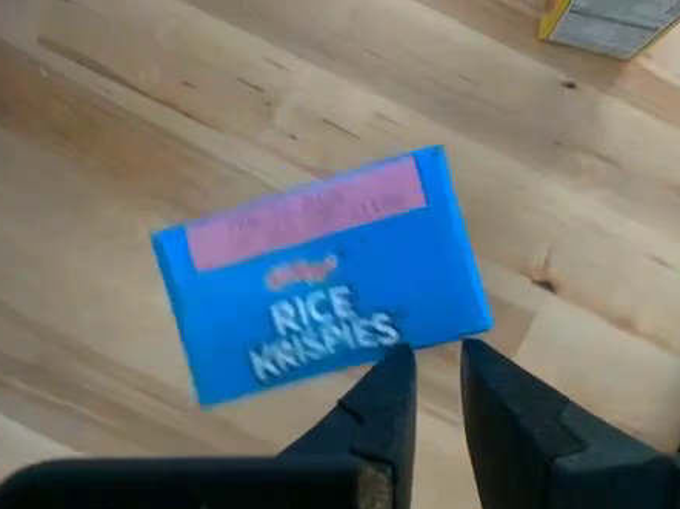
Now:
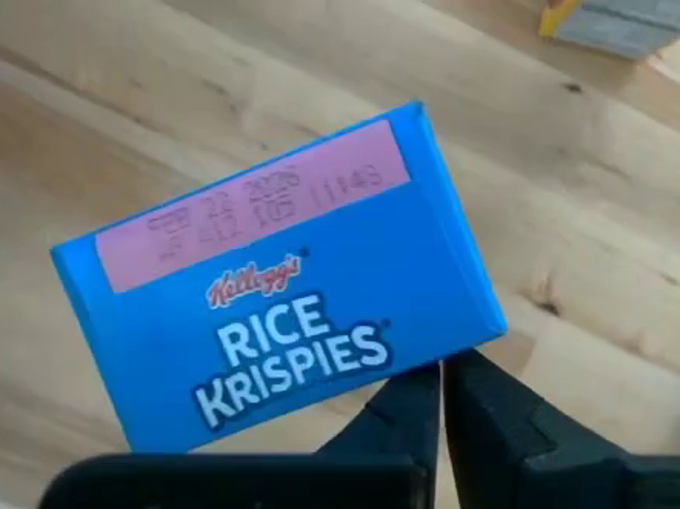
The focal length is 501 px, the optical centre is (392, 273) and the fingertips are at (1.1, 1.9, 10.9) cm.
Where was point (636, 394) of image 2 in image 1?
[629, 368]
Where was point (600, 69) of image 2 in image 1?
[594, 68]
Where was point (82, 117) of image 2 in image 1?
[142, 112]
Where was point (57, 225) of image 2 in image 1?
[122, 205]
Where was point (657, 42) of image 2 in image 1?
[640, 42]
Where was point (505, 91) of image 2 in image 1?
[507, 88]
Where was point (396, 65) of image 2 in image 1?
[409, 65]
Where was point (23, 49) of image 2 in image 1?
[96, 55]
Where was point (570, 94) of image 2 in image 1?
[566, 91]
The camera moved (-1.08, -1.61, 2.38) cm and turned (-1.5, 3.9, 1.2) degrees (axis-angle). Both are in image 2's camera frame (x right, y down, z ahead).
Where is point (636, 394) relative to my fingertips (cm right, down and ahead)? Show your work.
Match in image 1: (629, 368)
Lens distortion: small
Corrected for the turn = (629, 368) rotated by (1.5, -3.9, -1.2) degrees = (589, 347)
Shift in x = 589 - 636 = -47 px
Pixels from centre = 589 - 392 = 197 px
Depth = (focal length × move right - pixels from centre × move ahead) / shift = (501 × (-1.08) - 197 × 2.38) / (-47) = (-541.08 - 468.86) / (-47) = -1009.94 / (-47) = 21.5 cm
Right of the camera = (x - centre x) × depth / focal length = (636 - 392) × 21.5 / 501 = 10.5 cm
Down from the camera = (y - centre y) × depth / focal length = (394 - 273) × 21.5 / 501 = 5.2 cm
From the fingertips = (right, down, depth) - fingertips = (10.5, 5.2, 21.5) - (1.1, 1.9, 10.9) = (9.4, 3.3, 10.6) cm
Between the fingers? no
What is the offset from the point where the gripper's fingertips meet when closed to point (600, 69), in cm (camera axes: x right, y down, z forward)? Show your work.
Match in image 1: (594, 68)
Lens distortion: small
Corrected for the turn = (594, 68) rotated by (1.5, -3.9, -1.2) degrees = (553, 54)
Shift in x = 553 - 600 = -47 px
Pixels from centre = 553 - 392 = 161 px
Depth = (focal length × move right - pixels from centre × move ahead) / shift = (501 × (-1.08) - 161 × 2.38) / (-47) = (-541.08 - 383.18) / (-47) = -924.26 / (-47) = 19.7 cm
Right of the camera = (x - centre x) × depth / focal length = (600 - 392) × 19.7 / 501 = 8.2 cm
Down from the camera = (y - centre y) × depth / focal length = (69 - 273) × 19.7 / 501 = -8.0 cm
From the fingertips = (right, down, depth) - fingertips = (8.2, -8.0, 19.7) - (1.1, 1.9, 10.9) = (7.1, -9.9, 8.8) cm
Between the fingers? no
